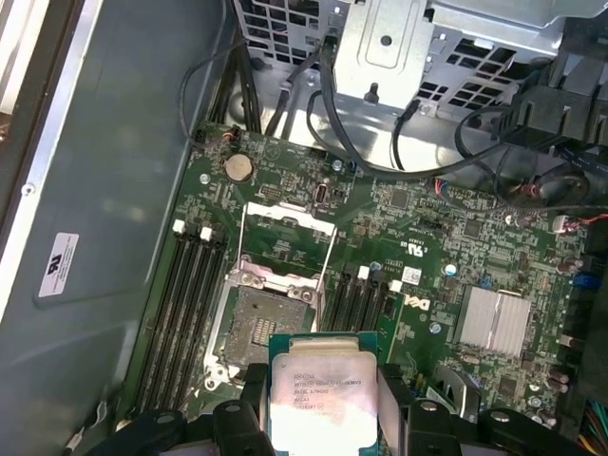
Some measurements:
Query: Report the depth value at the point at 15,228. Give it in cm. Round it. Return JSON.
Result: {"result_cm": 14}
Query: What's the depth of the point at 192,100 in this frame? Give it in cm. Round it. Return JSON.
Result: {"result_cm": 27}
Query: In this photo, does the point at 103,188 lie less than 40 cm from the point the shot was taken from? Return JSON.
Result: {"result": true}
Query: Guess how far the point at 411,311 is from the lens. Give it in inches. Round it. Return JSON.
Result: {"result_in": 11}
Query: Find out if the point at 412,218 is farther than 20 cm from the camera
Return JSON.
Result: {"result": true}
